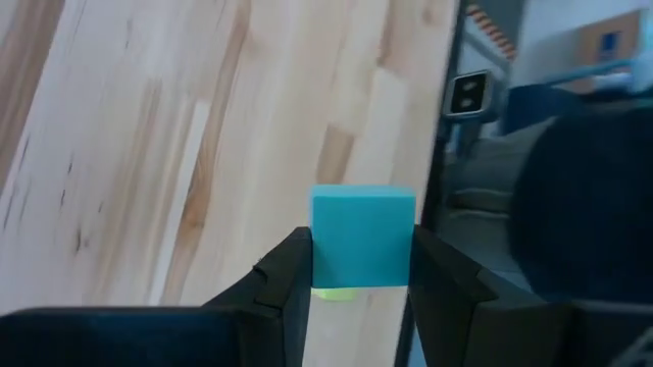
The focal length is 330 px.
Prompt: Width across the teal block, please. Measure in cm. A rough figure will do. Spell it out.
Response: Three centimetres

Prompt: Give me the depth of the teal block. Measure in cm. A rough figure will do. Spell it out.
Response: Nine centimetres

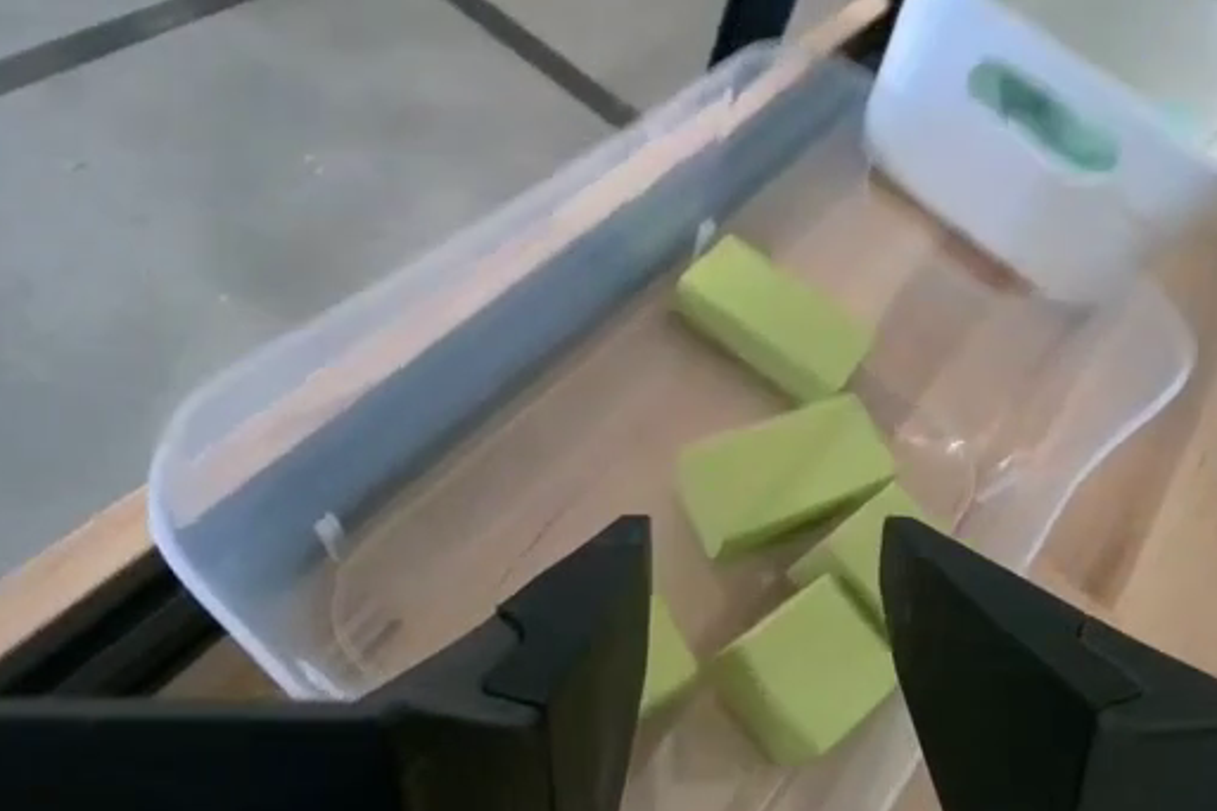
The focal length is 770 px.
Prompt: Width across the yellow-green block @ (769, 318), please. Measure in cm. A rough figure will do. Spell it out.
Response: Three centimetres

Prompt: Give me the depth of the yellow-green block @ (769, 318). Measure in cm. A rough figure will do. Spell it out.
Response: Twenty-four centimetres

